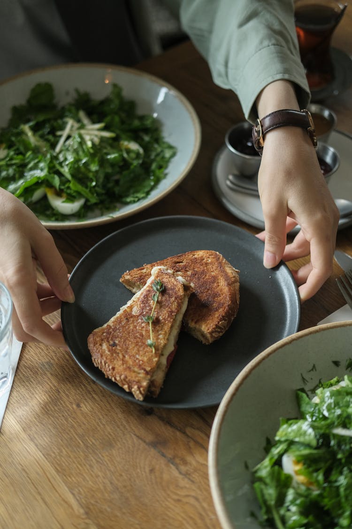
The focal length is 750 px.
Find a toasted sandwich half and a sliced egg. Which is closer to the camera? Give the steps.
Toasted sandwich half: at (142, 334), depth: about 66.6 cm
Sliced egg: at (62, 203), depth: about 82.1 cm
Comparison: 66.6 < 82.1
Answer: toasted sandwich half
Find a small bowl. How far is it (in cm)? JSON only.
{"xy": [242, 148], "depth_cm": 86.1}
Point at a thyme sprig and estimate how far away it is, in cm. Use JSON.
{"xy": [151, 316], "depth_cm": 66.9}
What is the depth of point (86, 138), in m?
0.891
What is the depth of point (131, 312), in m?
0.684
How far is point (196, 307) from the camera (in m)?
0.696
